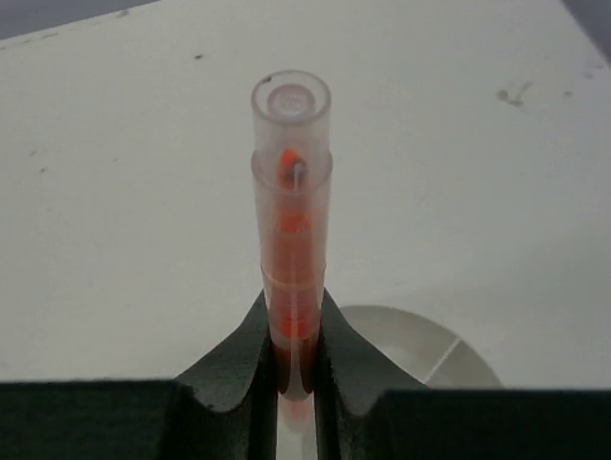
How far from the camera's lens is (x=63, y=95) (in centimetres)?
50.7

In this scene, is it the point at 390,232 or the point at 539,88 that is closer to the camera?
the point at 390,232

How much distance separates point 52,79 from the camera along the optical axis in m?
0.521

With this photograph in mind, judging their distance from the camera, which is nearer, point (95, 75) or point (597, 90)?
point (597, 90)

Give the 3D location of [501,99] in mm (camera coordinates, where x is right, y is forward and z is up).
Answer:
(176, 447, 117)

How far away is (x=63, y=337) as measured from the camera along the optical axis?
0.378m

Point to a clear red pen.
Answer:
[291,235]

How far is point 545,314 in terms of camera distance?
0.350 m

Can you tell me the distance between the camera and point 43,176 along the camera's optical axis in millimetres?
458

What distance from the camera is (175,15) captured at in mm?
551

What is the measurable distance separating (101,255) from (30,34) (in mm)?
325

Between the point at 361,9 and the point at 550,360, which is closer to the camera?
the point at 550,360

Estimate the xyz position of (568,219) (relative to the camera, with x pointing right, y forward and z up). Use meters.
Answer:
(0.203, 0.383, 0.008)

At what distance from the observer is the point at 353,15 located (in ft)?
1.704

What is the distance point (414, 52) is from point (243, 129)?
0.184 metres

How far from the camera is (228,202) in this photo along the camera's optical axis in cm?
42.3

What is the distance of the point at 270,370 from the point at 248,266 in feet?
0.947

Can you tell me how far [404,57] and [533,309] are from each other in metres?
0.267
